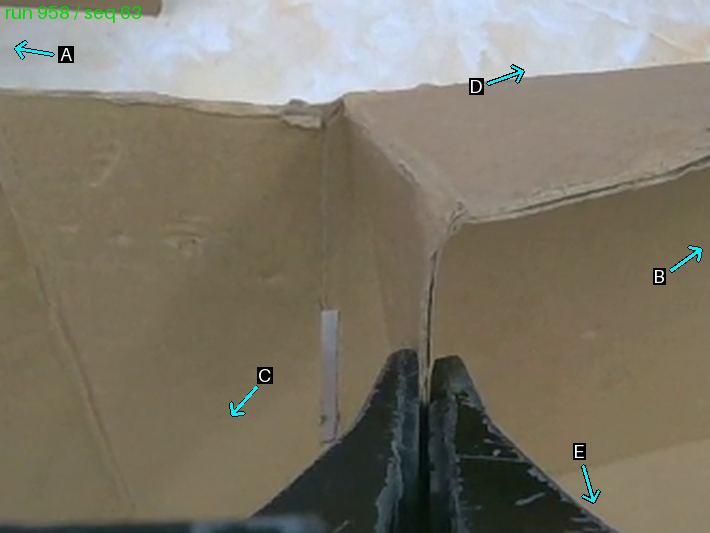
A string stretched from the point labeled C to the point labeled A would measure 22.0 cm.
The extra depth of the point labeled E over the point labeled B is 7.0 cm.
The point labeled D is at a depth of 39.2 cm.
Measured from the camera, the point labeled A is 36.7 cm away.
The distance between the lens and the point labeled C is 22.9 cm.
